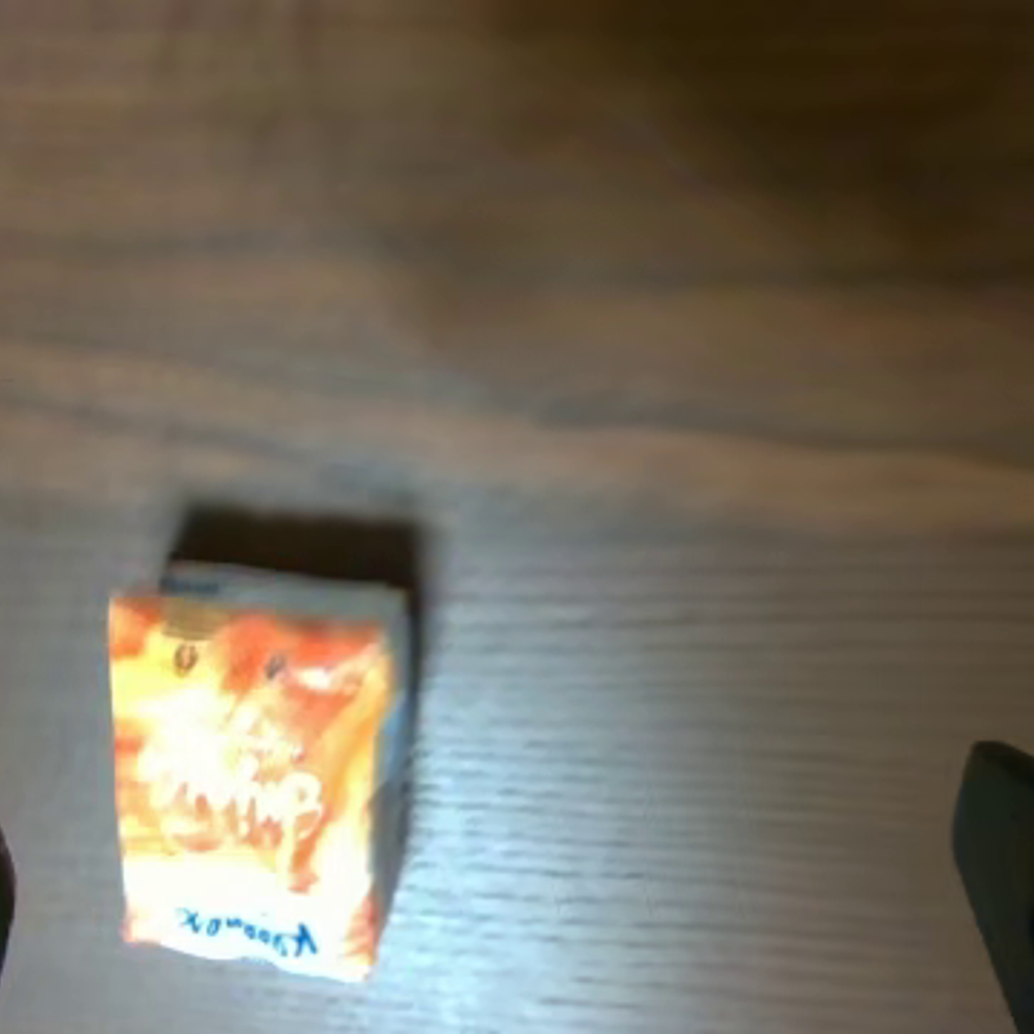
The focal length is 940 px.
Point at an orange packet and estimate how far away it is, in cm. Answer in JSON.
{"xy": [259, 659], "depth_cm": 16.3}
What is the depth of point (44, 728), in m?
0.204
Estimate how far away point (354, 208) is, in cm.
17.2
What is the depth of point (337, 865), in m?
0.170
